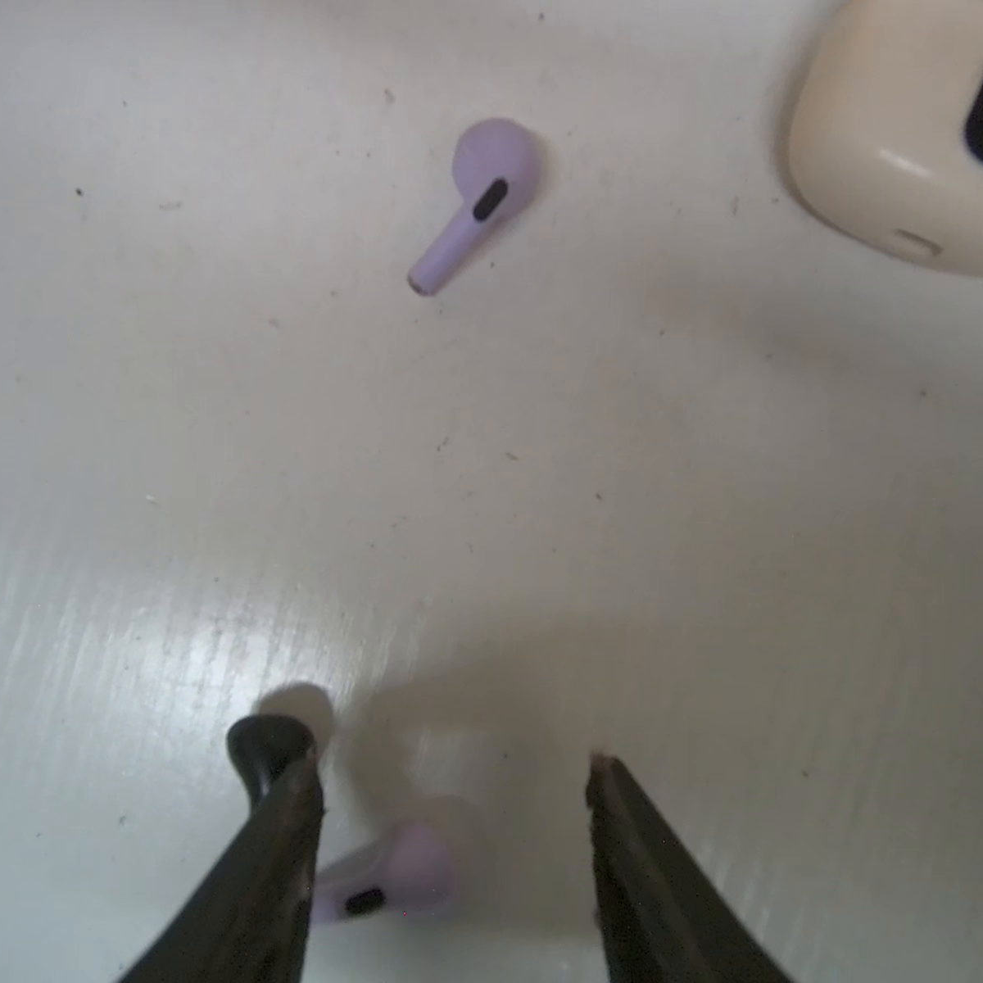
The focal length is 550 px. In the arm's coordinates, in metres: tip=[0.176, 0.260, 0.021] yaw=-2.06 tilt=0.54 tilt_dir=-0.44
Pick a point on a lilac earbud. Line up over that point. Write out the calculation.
Lilac earbud: at (496, 169)
Spot straight below the gripper: (451, 765)
Error right in the image ≈ 0.009 m
Error up in the image ≈ 0.107 m
Image right, in the arm's axes = (cos(yaw), sin(yaw)) = (cos(-2.06), sin(-2.06)) = (-0.470, -0.883)
Image up, in the arm's axes = (-sin(yaw), cos(yaw)) = (0.883, -0.470)
Move = error right × image right + error up × image up = 0.009 × (-0.470, -0.883) + 0.107 × (0.883, -0.470) = (0.090, -0.058) m
New position = tip + move = (0.176, 0.260) + (0.090, -0.058) = (0.266, 0.202) m
Length of the move = √(0.090² + (-0.058)²) = 0.107 m
Already lined up (within 0.02 m)? 0.107 ≥ 0.02, so no
